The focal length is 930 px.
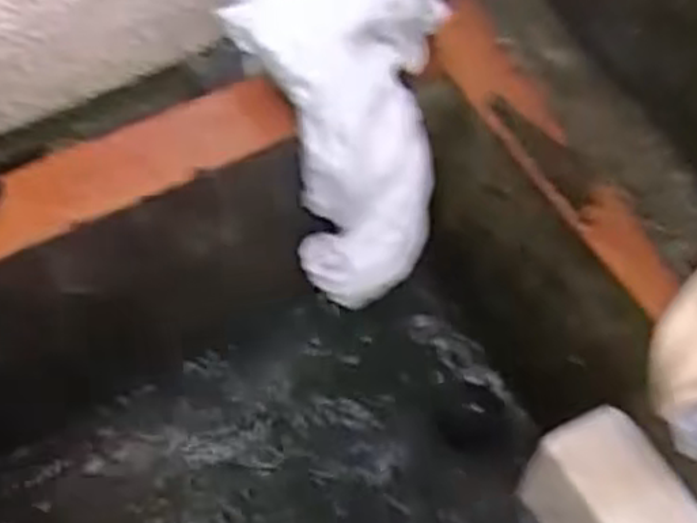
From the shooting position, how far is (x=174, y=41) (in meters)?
1.509

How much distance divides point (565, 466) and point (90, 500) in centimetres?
36.2

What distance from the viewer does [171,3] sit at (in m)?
1.517

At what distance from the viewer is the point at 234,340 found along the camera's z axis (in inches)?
30.52

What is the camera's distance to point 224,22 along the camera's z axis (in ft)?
2.053

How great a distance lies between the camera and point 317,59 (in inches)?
23.83

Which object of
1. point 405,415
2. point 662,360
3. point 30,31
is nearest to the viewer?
point 662,360

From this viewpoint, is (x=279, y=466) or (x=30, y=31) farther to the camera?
(x=30, y=31)

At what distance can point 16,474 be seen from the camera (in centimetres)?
68.9

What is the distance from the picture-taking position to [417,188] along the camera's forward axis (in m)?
0.634

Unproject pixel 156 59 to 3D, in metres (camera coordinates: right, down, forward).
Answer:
(-0.310, -0.324, 1.518)

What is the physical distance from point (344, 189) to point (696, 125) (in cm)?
22.6

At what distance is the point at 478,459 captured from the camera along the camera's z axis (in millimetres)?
758

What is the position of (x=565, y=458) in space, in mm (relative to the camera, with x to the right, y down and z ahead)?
(145, 132, 618)

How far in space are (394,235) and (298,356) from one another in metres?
0.183

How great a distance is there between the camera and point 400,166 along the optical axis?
62.3 centimetres

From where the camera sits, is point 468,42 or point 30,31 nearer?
point 468,42

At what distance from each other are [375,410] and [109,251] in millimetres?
277

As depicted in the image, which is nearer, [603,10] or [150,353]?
[603,10]

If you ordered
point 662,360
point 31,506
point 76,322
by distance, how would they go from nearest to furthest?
point 662,360 < point 76,322 < point 31,506

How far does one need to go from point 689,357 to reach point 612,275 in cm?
7.5

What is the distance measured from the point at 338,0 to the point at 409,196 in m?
0.133

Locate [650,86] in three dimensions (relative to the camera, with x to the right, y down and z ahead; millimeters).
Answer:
(194, -111, 623)
